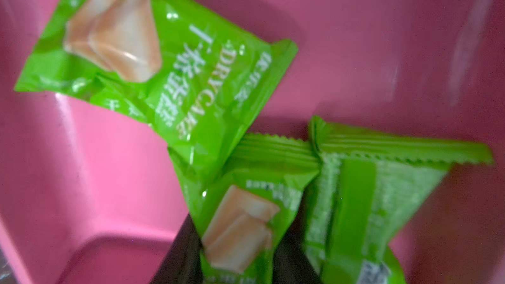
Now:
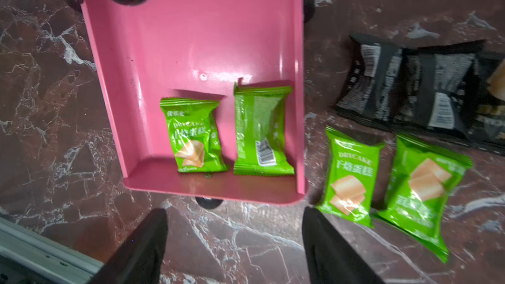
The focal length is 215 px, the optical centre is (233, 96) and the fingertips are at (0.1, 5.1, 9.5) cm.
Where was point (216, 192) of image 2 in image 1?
out of view
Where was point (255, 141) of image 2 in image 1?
[364, 261]
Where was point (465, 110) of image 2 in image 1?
out of view
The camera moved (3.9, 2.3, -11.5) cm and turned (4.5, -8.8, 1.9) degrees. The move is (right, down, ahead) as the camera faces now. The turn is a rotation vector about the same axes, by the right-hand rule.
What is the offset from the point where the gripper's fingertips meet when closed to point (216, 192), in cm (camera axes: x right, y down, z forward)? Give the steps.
In image 1: out of view, so can't triangulate
Estimated depth ≈ 18.4 cm
Right of the camera ≈ -1.4 cm
Down from the camera ≈ 7.7 cm
From the fingertips = (right, down, depth) - fingertips = (-1.4, 7.7, 18.4) - (0.1, 5.1, 9.5) = (-1.5, 2.6, 8.9) cm
Between the fingers? no
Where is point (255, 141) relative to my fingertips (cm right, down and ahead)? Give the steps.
In image 1: (364, 261)
Lens distortion: small
Without the rotation = (364, 261) rotated by (-4.5, 8.8, -1.9) degrees = (434, 307)
Disparity in x = 434 - 255 = 179 px
Pixels from centre = 434 - 233 = 201 px
Depth = (focal length × move right - pixels from centre × move ahead) / disparity = (215 × 3.9 - 201 × (-11.5)) / 179 = (838.5 - (-2311.5)) / 179 = 3150 / 179 = 17.6 cm
Right of the camera ≈ 1.8 cm
Down from the camera ≈ 3.4 cm
From the fingertips = (right, down, depth) - fingertips = (1.8, 3.4, 17.6) - (0.1, 5.1, 9.5) = (1.7, -1.7, 8.1) cm
Between the fingers? no
